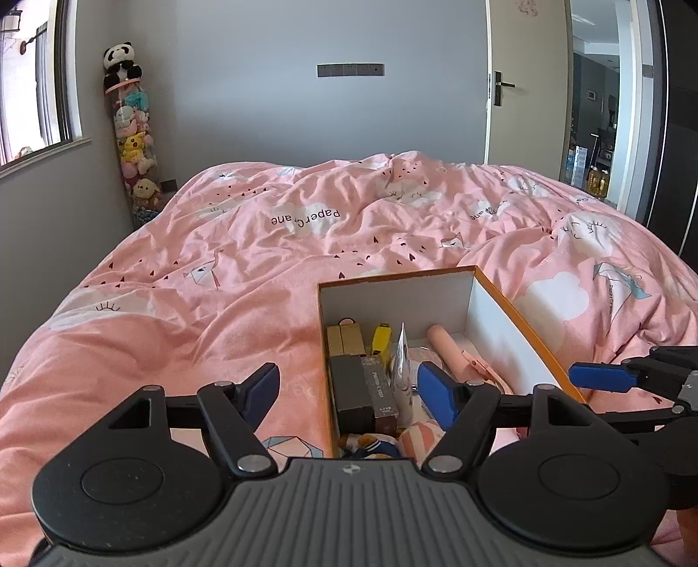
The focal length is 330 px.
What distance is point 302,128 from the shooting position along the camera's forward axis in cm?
192.6

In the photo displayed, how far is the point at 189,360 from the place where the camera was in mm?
430

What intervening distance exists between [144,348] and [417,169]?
3.147 ft

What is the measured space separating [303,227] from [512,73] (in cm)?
206.1

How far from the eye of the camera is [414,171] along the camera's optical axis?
1026 mm

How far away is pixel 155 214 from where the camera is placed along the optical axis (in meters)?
1.905

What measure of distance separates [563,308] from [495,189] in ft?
2.590

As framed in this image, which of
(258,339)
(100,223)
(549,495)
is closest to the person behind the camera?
(549,495)

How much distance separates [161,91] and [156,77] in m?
0.118

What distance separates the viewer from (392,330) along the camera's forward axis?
45.4cm

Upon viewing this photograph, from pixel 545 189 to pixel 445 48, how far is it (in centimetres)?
140.7

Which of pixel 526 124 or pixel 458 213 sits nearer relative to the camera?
pixel 458 213

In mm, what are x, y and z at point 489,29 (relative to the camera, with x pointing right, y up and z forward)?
(935, 1774, 1508)

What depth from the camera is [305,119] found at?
189.6 centimetres

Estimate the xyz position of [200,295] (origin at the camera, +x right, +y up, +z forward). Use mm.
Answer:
(-254, -7, 513)

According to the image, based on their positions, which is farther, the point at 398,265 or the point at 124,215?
the point at 124,215

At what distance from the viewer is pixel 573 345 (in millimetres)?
317

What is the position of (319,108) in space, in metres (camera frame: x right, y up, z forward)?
(-0.204, 1.186, 1.870)

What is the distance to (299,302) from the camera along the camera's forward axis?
1.594ft

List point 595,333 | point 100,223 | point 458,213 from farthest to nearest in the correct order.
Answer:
point 100,223 > point 458,213 > point 595,333

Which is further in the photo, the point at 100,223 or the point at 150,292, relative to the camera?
the point at 100,223

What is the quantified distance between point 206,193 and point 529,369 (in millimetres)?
1008

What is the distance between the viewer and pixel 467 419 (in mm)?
79
